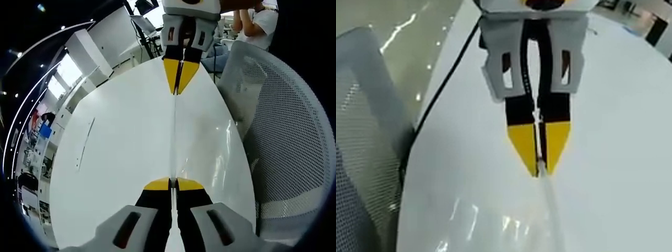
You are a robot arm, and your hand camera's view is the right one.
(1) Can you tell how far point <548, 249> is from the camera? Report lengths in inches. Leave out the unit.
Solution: 10
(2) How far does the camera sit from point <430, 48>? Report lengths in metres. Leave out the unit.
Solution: 2.32
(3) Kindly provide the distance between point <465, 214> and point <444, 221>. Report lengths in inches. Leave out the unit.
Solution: 1
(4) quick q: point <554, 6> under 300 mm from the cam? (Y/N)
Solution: Y.
